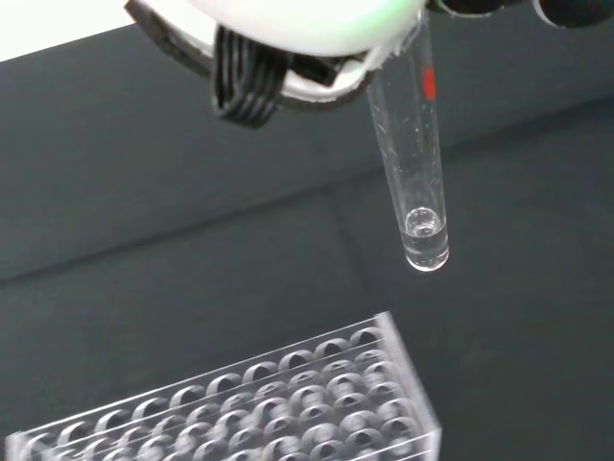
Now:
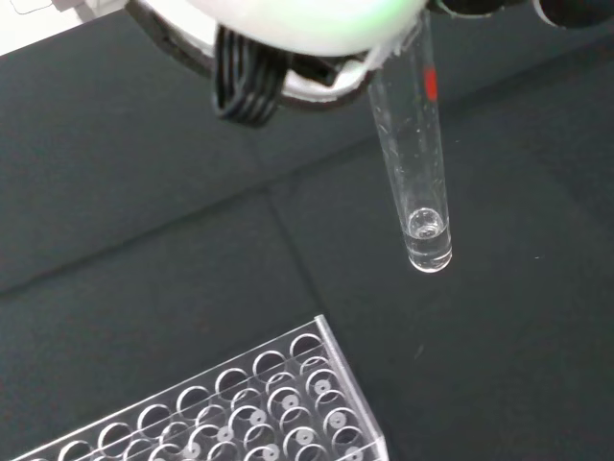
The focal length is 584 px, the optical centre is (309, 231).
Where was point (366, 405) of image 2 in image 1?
[425, 399]
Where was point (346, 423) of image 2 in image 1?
[399, 414]
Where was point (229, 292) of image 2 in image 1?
[292, 283]
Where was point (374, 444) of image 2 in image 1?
[427, 436]
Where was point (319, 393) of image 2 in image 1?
[374, 384]
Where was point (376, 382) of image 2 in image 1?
[429, 379]
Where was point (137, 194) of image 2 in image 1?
[207, 185]
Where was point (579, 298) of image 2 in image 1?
out of view
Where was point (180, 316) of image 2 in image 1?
[245, 302]
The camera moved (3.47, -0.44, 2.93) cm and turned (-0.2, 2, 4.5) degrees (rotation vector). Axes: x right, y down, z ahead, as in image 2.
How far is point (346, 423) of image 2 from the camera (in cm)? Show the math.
Same point in image 1: (399, 414)
Lens distortion: small
Corrected for the turn = (399, 414) rotated by (0.2, -2, -4.5) degrees = (392, 404)
Shift in x = 392 − 346 = 46 px
Pixels from centre = 392 − 309 = 83 px
Depth = (focal length × move right − pixels from centre × move ahead) ÷ shift = (584 × 3.47 − 83 × 2.93) ÷ 46 = (2026.48 − 243.19) ÷ 46 = 1783.29 ÷ 46 = 38.8 cm
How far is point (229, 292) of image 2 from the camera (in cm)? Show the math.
Same point in image 1: (292, 283)
Lens distortion: small
Corrected for the turn = (292, 283) rotated by (0.2, -2, -4.5) degrees = (276, 283)
Shift in x = 276 − 229 = 47 px
Pixels from centre = 276 − 309 = -33 px
Depth = (focal length × move right − pixels from centre × move ahead) ÷ shift = (584 × 3.47 − (-33) × 2.93) ÷ 47 = (2026.48 − (-96.69)) ÷ 47 = 2123.17 ÷ 47 = 45.2 cm
